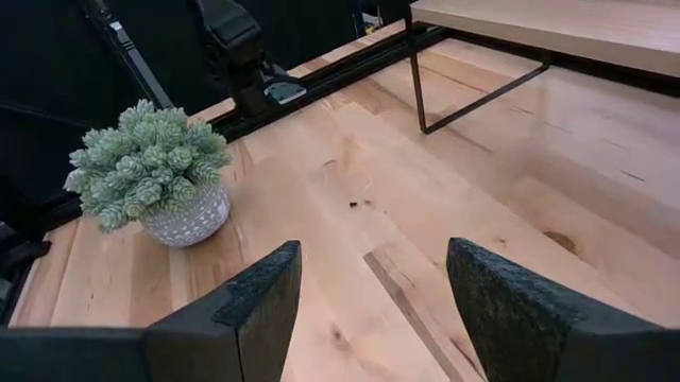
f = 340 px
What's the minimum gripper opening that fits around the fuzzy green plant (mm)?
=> 99 mm
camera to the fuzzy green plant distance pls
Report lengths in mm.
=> 314 mm
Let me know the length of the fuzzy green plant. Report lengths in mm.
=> 140 mm
